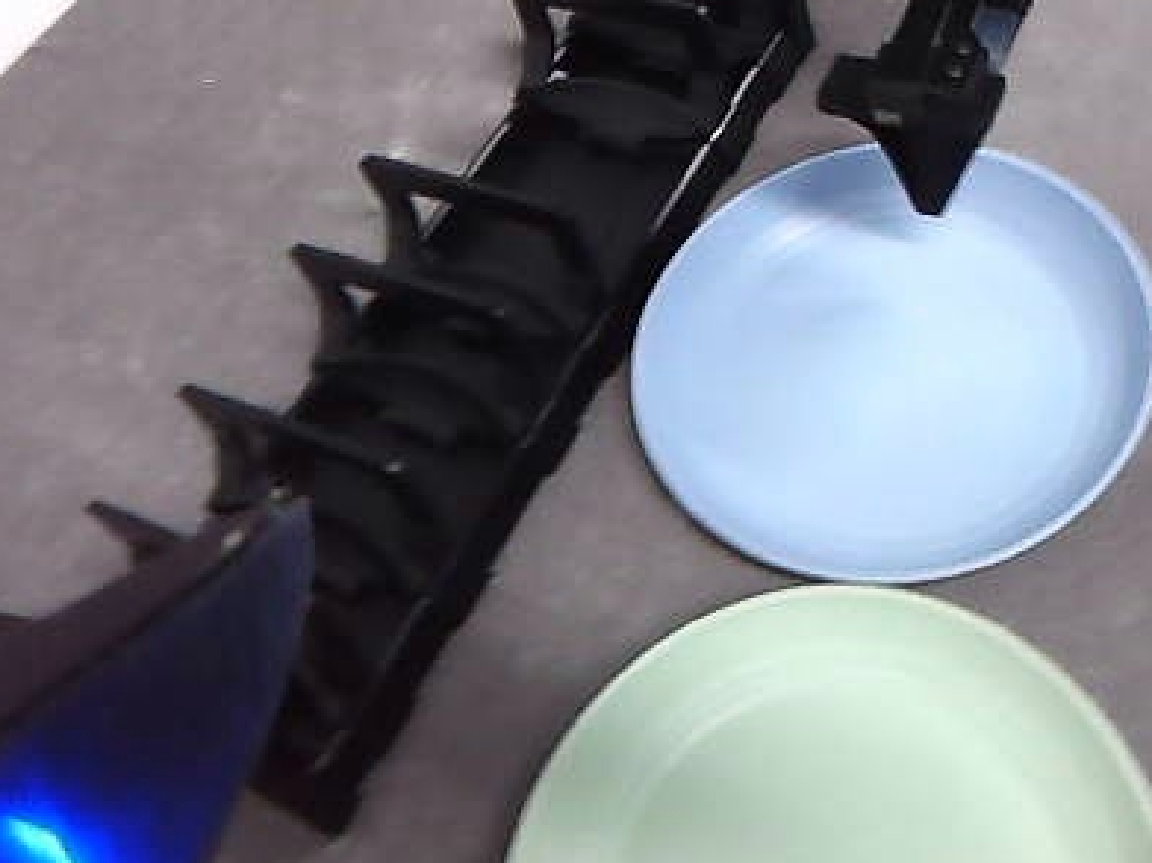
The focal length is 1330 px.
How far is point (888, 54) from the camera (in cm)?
47.7
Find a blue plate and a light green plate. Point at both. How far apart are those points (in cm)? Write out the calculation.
Blue plate: at (888, 393), depth ≈ 52.0 cm
Light green plate: at (835, 776), depth ≈ 43.3 cm
Gap in the image plane ≈ 11.8 cm
Depth gap = 52.0 - 43.3 = 8.7 cm
Distance = sqrt(gap in the image plane^2 + depth gap^2) = sqrt(11.8^2 + 8.7^2) = 14.7 cm
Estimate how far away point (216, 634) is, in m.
0.110
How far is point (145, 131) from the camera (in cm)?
71.2
